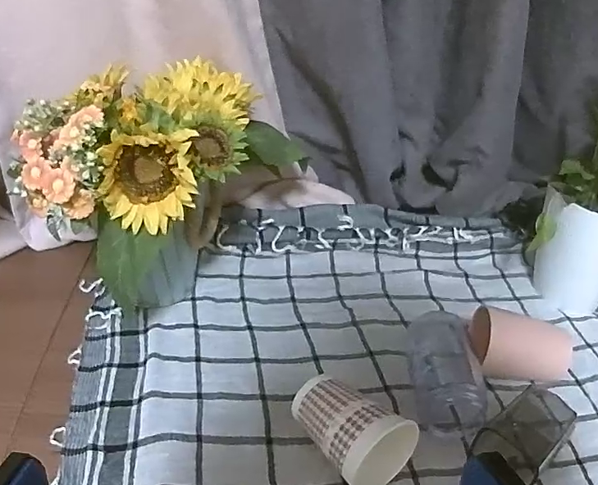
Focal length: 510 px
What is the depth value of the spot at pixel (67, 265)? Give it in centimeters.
~65.3 centimeters
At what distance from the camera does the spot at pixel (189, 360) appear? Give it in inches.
~19.6 inches
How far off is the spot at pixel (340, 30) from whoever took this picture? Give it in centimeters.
~57.6 centimeters
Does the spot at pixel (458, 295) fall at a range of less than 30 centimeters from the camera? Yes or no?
no
